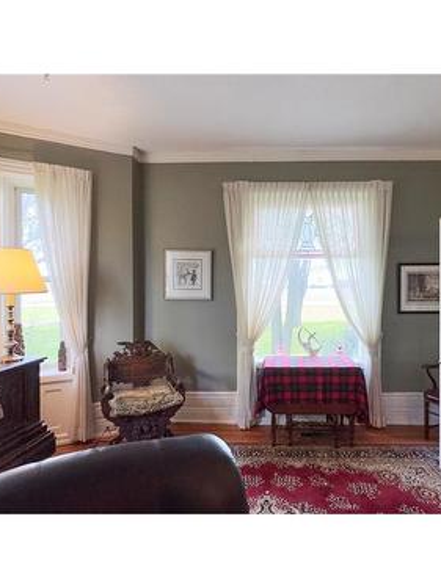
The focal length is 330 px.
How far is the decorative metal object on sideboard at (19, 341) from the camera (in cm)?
246.6
